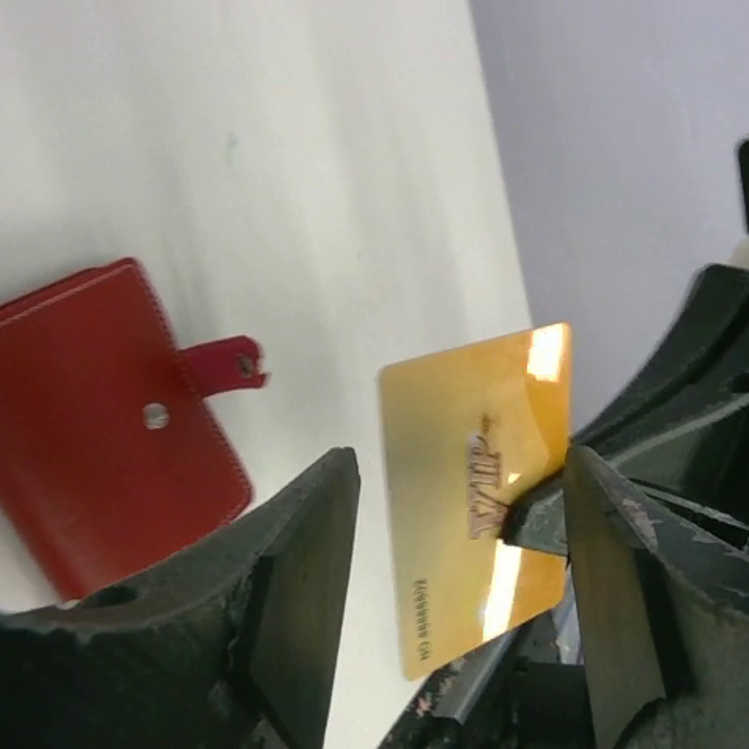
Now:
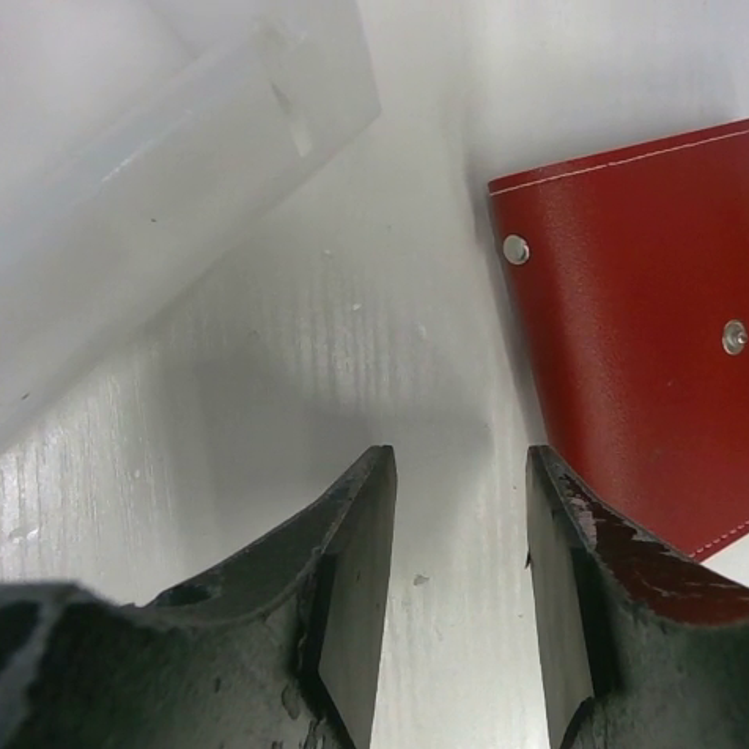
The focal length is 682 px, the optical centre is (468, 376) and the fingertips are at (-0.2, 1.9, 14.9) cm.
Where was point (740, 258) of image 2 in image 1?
[143, 359]
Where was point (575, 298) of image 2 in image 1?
[9, 427]
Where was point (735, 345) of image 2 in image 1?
[157, 421]
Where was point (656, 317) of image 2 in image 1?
[85, 421]
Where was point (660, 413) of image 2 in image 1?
[109, 490]
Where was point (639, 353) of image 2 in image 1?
[78, 452]
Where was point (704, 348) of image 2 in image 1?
[130, 431]
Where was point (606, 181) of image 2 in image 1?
[11, 333]
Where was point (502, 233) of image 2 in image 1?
out of view
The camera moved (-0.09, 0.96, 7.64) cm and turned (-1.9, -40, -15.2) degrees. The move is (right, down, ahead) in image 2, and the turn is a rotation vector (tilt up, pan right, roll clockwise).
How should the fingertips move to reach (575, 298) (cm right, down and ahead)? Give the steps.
Same point in image 1: (9, 427)
Lens distortion: small
Without the rotation = (9, 427) rotated by (1.9, 40, 15.2) degrees = (541, 354)
Parallax in y = 354 - 298 = 56 px
Pixels from centre = 354 - 376 = -22 px
Depth = (focal length * move down - pixels from centre * move ahead) / parallax = (682 * 0.96 - (-22) * 7.64) / 56 = (654.72 - (-168.08)) / 56 = 822.8 / 56 = 14.7 cm
Right of the camera = (x - centre x) * depth / focal length = (575 - 468) * 14.7 / 682 = 2.3 cm
Down from the camera = (y - centre y) * depth / focal length = (298 - 376) * 14.7 / 682 = -1.7 cm
Offset = (right, down, depth) - fingertips = (2.3, -1.7, 14.7) - (-0.2, 1.9, 14.9) = (2.5, -3.6, -0.2) cm
Between the fingers? no
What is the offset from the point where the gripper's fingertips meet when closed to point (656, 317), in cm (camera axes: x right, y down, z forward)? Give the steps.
Same point in image 1: (85, 421)
Lens distortion: too large to triangulate
Depth by eye ~ 16.1 cm
Right of the camera = (x - centre x) * depth / focal length = (656 - 468) * 16.1 / 682 = 4.4 cm
Down from the camera = (y - centre y) * depth / focal length = (317 - 376) * 16.1 / 682 = -1.4 cm
Offset = (right, down, depth) - fingertips = (4.4, -1.4, 16.1) - (-0.2, 1.9, 14.9) = (4.6, -3.3, 1.2) cm
Between the fingers? no
